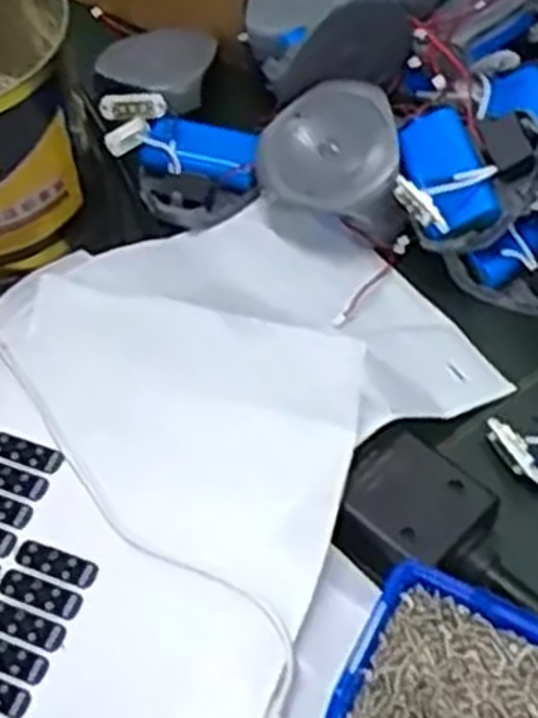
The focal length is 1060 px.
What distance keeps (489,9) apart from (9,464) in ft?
1.100

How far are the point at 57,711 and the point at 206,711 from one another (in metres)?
0.061

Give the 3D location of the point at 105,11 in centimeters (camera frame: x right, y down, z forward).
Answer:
(-10.2, -21.7, 64.6)

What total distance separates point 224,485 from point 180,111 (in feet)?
0.758

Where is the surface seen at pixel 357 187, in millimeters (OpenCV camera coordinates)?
(44, -86, 529)

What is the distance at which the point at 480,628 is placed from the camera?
40.9 centimetres

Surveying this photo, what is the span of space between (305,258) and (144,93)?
0.427 feet

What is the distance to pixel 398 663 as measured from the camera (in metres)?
0.403

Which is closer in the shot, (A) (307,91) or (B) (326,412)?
(B) (326,412)

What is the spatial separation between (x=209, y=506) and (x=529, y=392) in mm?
165

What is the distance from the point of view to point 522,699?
1.305 ft

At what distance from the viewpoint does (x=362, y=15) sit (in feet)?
1.721

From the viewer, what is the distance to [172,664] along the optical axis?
42.9 centimetres

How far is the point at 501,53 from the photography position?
562 millimetres

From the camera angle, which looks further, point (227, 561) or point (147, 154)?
point (147, 154)

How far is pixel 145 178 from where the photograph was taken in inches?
22.85

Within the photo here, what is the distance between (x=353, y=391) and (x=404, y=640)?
0.105 metres

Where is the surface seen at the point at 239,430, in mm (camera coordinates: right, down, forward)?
(-13, 31, 461)

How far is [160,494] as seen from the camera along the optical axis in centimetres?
46.5

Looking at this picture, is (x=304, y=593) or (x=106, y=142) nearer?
(x=304, y=593)

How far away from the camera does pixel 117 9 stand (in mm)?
644
